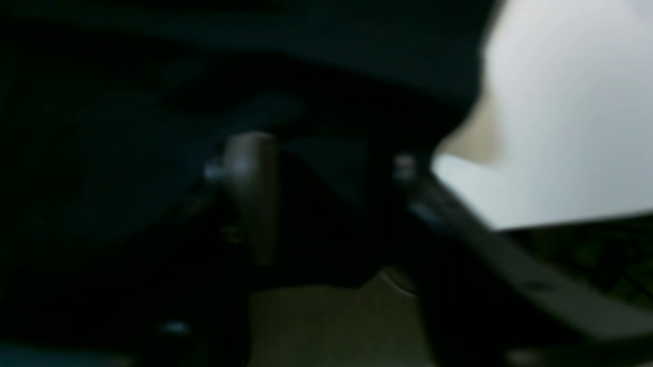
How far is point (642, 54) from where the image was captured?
0.434ft

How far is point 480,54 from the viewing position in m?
0.119

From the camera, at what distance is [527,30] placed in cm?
12.6

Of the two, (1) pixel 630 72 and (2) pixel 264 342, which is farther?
(2) pixel 264 342

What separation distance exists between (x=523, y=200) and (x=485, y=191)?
0.053 ft

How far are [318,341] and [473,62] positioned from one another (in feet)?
2.846

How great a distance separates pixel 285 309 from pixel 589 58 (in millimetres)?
834

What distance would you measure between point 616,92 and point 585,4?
0.130 ft

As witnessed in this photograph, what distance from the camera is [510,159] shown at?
0.402ft

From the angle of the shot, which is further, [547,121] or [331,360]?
[331,360]

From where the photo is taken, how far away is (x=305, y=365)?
2.731 ft

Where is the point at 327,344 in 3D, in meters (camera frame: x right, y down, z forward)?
(0.002, 0.441, 0.839)

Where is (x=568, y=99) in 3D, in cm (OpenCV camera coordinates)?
(10.0, -3.5, 12.7)

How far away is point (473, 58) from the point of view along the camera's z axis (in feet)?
0.385

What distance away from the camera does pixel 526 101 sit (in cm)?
12.5

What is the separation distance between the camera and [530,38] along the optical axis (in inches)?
4.97

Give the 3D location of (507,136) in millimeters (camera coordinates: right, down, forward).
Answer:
(72, -19, 123)

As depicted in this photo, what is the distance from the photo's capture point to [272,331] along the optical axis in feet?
2.705

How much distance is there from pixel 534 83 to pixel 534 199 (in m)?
0.048

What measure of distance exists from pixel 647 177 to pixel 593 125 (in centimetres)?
3.3
